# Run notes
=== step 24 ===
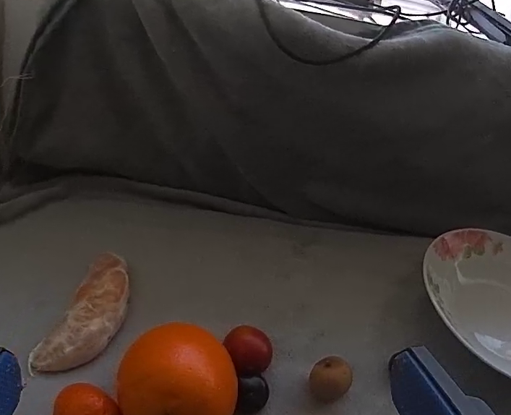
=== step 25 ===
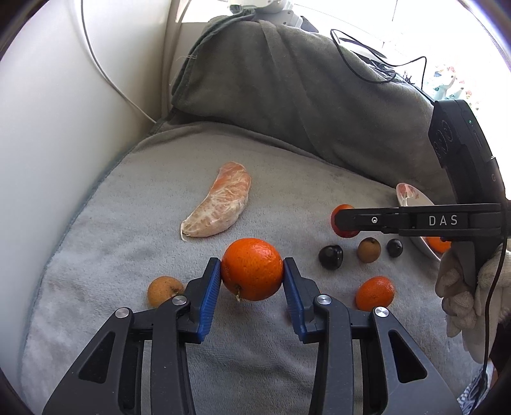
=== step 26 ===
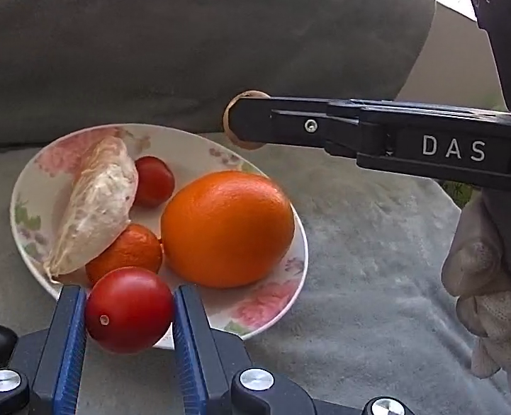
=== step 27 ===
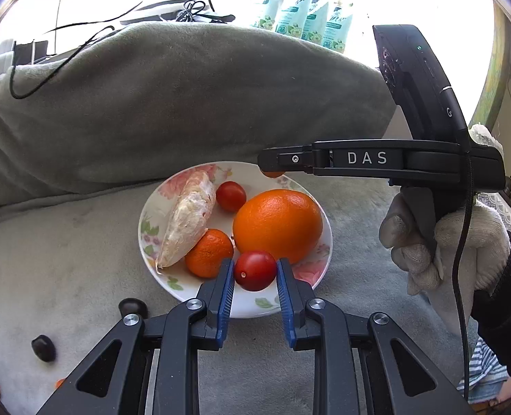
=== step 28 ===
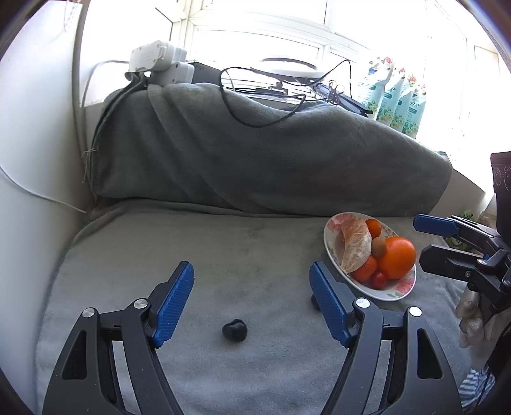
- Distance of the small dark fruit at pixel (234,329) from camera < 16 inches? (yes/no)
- yes
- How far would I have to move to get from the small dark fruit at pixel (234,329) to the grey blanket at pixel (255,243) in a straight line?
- From the small dark fruit at pixel (234,329) to the grey blanket at pixel (255,243) it is 5.5 inches.
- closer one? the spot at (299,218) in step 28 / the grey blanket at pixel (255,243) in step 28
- Of the spot at (299,218) in step 28 and the grey blanket at pixel (255,243) in step 28, the lower depth value goes to the grey blanket at pixel (255,243) in step 28.
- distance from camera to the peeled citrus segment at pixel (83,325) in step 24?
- From the look of it, the peeled citrus segment at pixel (83,325) in step 24 is 9.9 inches from the camera.
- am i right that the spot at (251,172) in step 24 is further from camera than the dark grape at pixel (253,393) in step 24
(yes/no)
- yes
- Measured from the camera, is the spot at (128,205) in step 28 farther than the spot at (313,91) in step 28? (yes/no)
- no
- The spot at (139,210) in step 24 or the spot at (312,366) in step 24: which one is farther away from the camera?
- Of the spot at (139,210) in step 24 and the spot at (312,366) in step 24, the one farther from the camera is the spot at (139,210) in step 24.
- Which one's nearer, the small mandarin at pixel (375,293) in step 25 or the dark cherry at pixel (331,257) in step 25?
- Of the small mandarin at pixel (375,293) in step 25 and the dark cherry at pixel (331,257) in step 25, the camera is closer to the small mandarin.
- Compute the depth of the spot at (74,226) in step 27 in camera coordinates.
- In camera coordinates, the spot at (74,226) in step 27 has a depth of 7.0 inches.
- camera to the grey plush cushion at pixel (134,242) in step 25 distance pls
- Looking through the camera, the grey plush cushion at pixel (134,242) in step 25 is about 5.7 inches away.
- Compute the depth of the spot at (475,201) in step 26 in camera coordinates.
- The depth of the spot at (475,201) in step 26 is 6.8 inches.
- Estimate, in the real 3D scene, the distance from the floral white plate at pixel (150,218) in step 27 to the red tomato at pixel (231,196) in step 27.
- The actual distance between the floral white plate at pixel (150,218) in step 27 and the red tomato at pixel (231,196) in step 27 is close to 3.3 inches.
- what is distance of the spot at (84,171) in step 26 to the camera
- Relative to the camera, the spot at (84,171) in step 26 sits at a depth of 8.4 inches.
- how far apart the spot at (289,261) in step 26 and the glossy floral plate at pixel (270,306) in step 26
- As the crow flies, the spot at (289,261) in step 26 to the glossy floral plate at pixel (270,306) in step 26 is 1.6 inches.
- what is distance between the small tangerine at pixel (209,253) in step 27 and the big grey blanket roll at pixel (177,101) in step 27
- The distance of the small tangerine at pixel (209,253) in step 27 from the big grey blanket roll at pixel (177,101) in step 27 is about 6.2 inches.
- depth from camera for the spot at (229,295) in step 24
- The spot at (229,295) in step 24 sits 12.7 inches from the camera.
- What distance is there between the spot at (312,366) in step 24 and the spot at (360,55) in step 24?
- The actual distance between the spot at (312,366) in step 24 and the spot at (360,55) in step 24 is close to 8.7 inches.
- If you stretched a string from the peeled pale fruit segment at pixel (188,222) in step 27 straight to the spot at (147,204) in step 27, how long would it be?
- A straight line from the peeled pale fruit segment at pixel (188,222) in step 27 to the spot at (147,204) in step 27 would be 2.8 inches long.
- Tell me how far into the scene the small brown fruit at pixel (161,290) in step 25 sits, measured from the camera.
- Measured from the camera, the small brown fruit at pixel (161,290) in step 25 is 4.2 inches away.
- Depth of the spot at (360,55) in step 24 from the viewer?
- The spot at (360,55) in step 24 lies at roughly 12.2 inches from the camera.
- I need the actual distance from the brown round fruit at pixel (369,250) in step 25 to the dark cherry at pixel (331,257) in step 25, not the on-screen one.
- The straight-line distance between the brown round fruit at pixel (369,250) in step 25 and the dark cherry at pixel (331,257) in step 25 is 1.9 inches.
